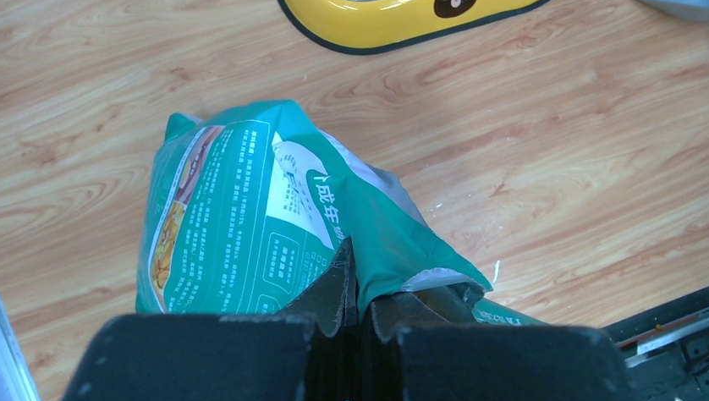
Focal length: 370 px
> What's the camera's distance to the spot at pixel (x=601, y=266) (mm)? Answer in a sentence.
Relative to the camera, the spot at pixel (x=601, y=266) sits at a depth of 436 millimeters.
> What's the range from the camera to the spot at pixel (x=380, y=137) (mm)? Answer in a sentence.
From the viewpoint of this photo, the spot at pixel (x=380, y=137) is 434 millimeters away.
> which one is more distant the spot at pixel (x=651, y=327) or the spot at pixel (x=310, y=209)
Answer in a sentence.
Checking the spot at pixel (x=651, y=327) against the spot at pixel (x=310, y=209), the farther from the camera turns out to be the spot at pixel (x=651, y=327).
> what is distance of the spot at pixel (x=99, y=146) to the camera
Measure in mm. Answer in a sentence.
The range from the camera to the spot at pixel (x=99, y=146) is 431 millimeters.
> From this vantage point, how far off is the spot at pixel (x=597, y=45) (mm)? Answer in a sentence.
The spot at pixel (x=597, y=45) lies at roughly 437 millimeters from the camera.
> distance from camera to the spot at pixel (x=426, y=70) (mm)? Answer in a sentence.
The camera depth at the spot at pixel (x=426, y=70) is 435 millimeters.
